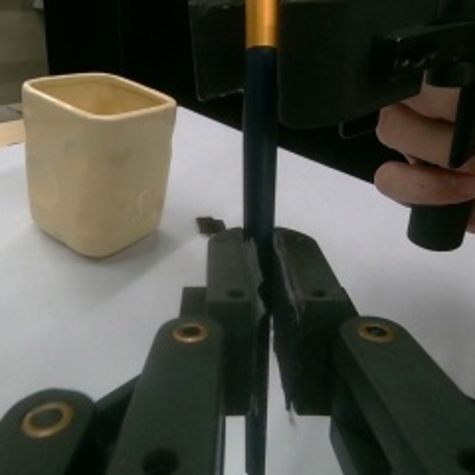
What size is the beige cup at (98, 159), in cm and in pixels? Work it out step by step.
Actual size ≈ 13.9 cm
Endpoints: (98, 74), (98, 256)
Size in the image = 256 − 74 = 182 px
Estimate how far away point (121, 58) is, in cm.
120.3
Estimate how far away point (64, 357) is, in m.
0.24
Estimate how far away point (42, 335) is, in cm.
25.1
